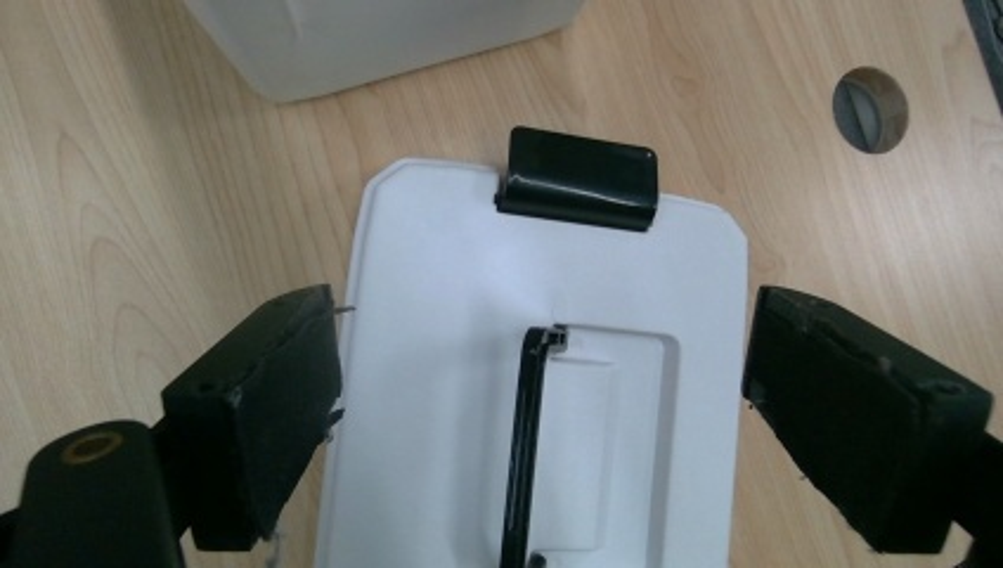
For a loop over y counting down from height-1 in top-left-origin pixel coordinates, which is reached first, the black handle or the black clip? the black handle
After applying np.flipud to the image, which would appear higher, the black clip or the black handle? the black handle
